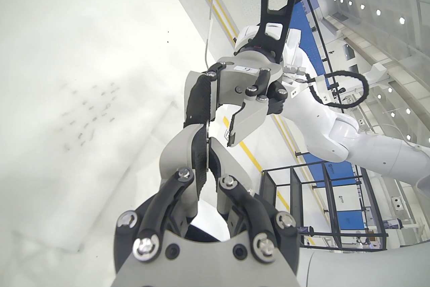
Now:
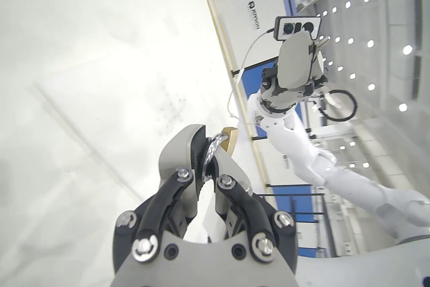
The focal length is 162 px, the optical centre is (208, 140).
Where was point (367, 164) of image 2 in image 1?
[409, 110]
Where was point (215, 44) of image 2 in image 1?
[174, 5]
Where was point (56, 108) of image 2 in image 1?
out of view
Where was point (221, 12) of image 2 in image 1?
out of view
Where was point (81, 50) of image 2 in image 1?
out of view
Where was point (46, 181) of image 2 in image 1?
out of view
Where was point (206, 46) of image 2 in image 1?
[155, 10]
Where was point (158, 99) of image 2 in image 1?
[59, 100]
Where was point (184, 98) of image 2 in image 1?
[117, 87]
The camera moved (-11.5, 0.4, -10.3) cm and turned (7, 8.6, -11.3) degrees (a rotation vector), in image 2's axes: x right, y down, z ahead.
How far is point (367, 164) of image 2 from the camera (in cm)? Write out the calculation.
Match in image 1: (409, 110)
Lens distortion: too large to triangulate
Depth by eye ≈ 495.2 cm
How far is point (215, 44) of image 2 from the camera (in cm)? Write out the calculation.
Match in image 1: (174, 5)
Lens distortion: too large to triangulate
Depth by eye ≈ 55.4 cm
